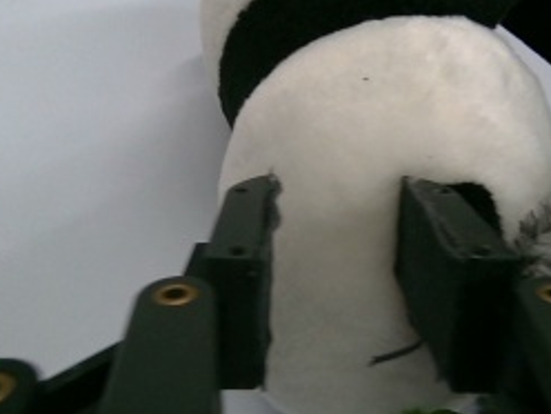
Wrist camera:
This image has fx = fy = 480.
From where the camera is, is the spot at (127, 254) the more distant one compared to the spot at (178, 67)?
no
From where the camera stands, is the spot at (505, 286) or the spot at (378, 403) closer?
the spot at (505, 286)
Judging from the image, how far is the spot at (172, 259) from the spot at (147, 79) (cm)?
11.1 cm
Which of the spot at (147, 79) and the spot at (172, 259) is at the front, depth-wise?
the spot at (172, 259)
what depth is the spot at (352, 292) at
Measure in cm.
10.7 cm
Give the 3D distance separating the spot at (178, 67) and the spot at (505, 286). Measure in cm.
24.3 cm
